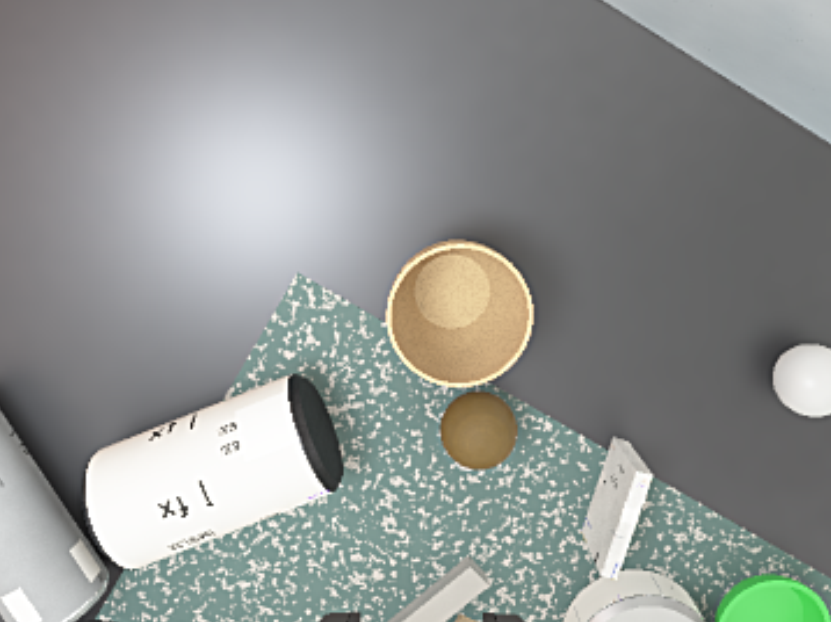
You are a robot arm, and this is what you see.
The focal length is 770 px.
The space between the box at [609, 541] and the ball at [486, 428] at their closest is 6.0 centimetres.
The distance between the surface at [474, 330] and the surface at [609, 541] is 13.4 centimetres.
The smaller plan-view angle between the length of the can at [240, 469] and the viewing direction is 72 deg.
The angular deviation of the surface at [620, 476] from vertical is 0 deg.
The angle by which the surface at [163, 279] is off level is 0 deg.
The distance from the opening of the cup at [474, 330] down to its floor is 6.0 centimetres.
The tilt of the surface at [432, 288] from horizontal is 0 deg.
